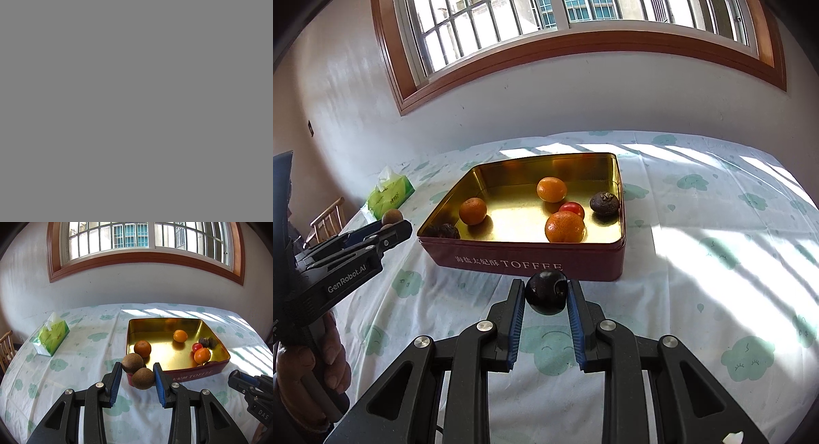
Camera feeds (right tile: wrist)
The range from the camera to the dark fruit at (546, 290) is 109 mm.
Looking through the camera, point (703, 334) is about 122 mm away.
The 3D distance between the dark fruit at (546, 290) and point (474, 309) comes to 119 mm.
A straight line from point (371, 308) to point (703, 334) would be 395 mm long.
